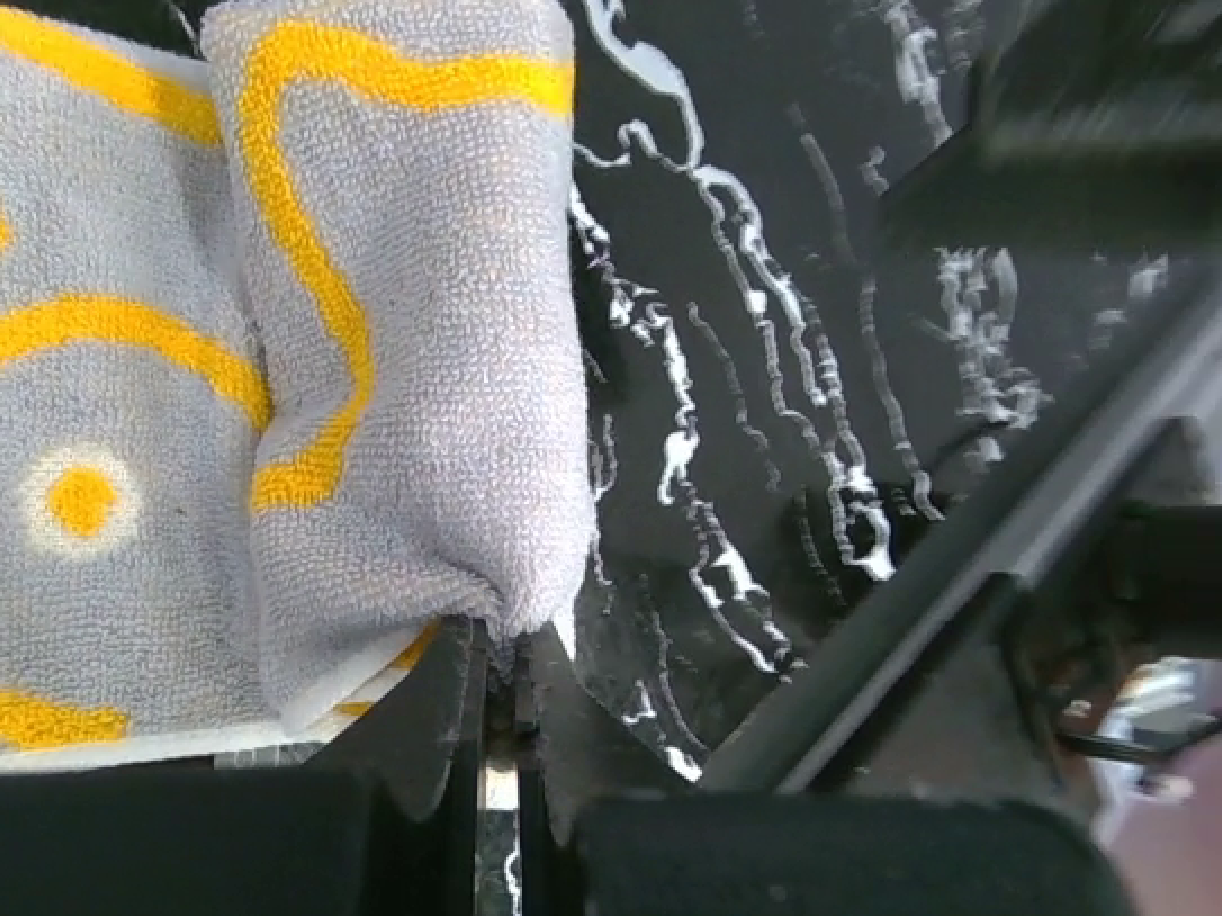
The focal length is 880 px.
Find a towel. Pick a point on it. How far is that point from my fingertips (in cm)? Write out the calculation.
Where the fingertips would meet: at (505, 640), depth ≈ 14.9 cm
Towel: at (190, 399), depth ≈ 16.0 cm
Forward = object depth − fingertip depth = 16.0 − 14.9 = 1.1 cm
Right of the fingertips ≈ -5.8 cm
Down from the fingertips ≈ -4.2 cm
Straight-line distance = √(forward² + right² + down²) = √(1.1² + (-5.8)² + (-4.2)²) = 7.2 cm
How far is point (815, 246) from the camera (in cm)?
27.6
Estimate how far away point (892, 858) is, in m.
0.03
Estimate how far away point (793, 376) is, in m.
0.27
